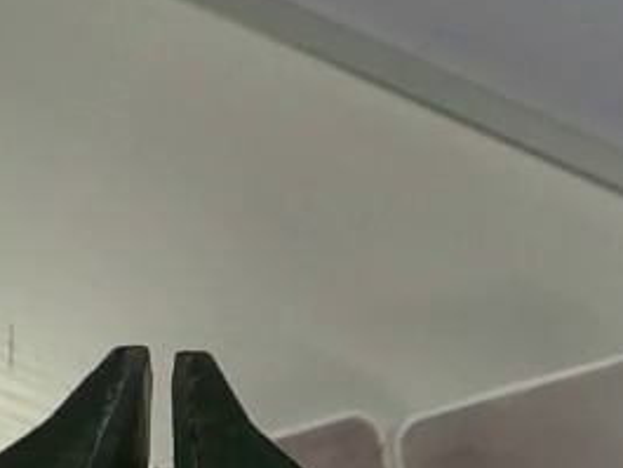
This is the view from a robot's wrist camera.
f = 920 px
Prompt: Tell me how far into the scene point (389, 238) sits, measured from the camera. No need to be exact.
Response: 42 centimeters

Prompt: How far off is point (325, 172) from point (146, 76)? No need to be exact.
Response: 9 centimeters

Prompt: Find the distance between point (88, 50) and point (600, 309). No need to be exact.
Response: 26 centimeters

Prompt: Say the depth of point (600, 309). No need to be exact.
Response: 43 centimeters

Prompt: Give the depth of point (109, 292) relative to the camera. No need to be exact.
Response: 37 centimeters

Prompt: Point (109, 292) and point (389, 238): distance? No need to be exact.
Response: 13 centimeters

